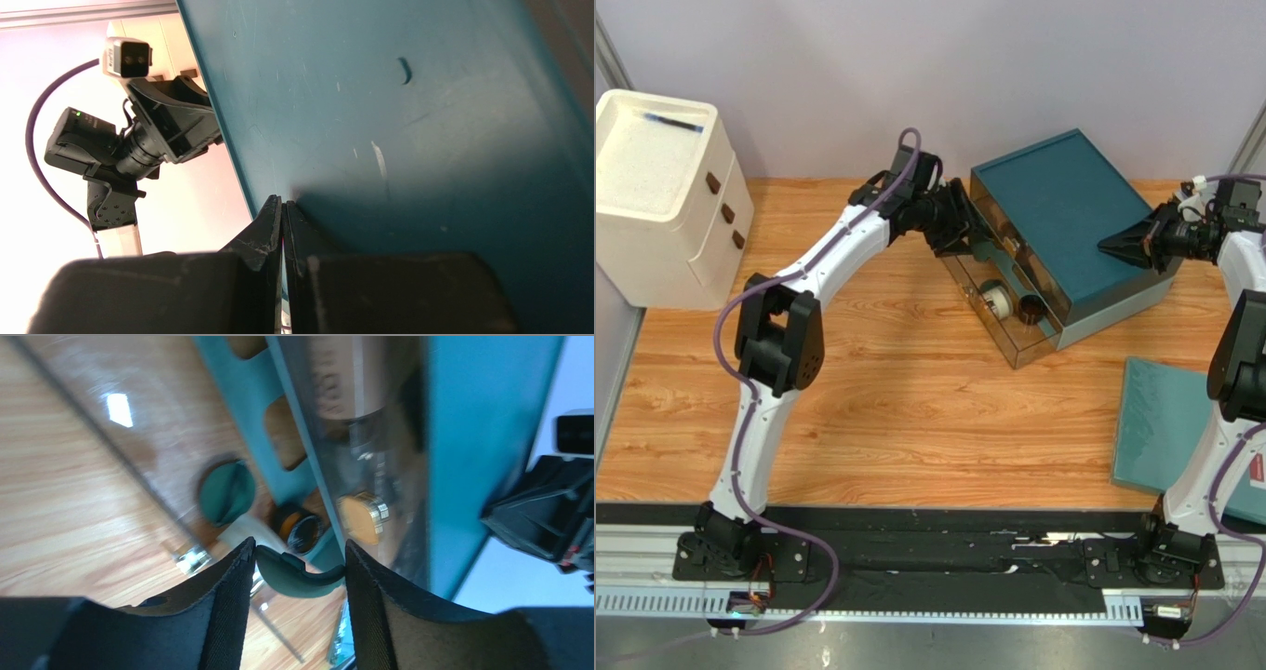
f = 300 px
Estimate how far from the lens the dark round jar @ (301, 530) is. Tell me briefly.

Looks like 29.3 centimetres.

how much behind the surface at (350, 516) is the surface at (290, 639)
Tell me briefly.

22.6 centimetres.

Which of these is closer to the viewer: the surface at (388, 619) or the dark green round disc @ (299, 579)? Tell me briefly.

Should be the surface at (388, 619).

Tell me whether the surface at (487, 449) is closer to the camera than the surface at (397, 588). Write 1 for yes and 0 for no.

0

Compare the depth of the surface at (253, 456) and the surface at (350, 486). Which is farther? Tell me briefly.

The surface at (253, 456).

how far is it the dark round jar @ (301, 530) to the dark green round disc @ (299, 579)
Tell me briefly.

That's roughly 15.3 centimetres.

